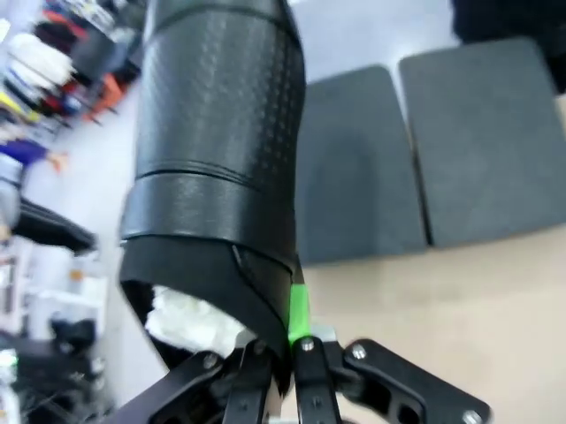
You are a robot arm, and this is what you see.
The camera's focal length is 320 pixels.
Checking: how far is the stand at x=424, y=168 from my camera right now in cm? Answer: 36.8 cm.
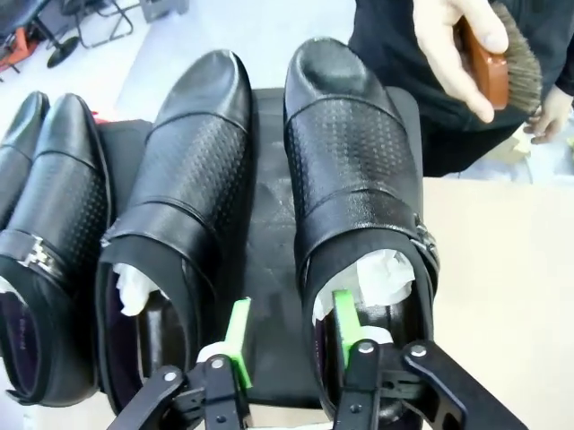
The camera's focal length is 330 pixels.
Checking: how far is the point at x=56, y=133 from my camera right now in cm? Answer: 22.5 cm.
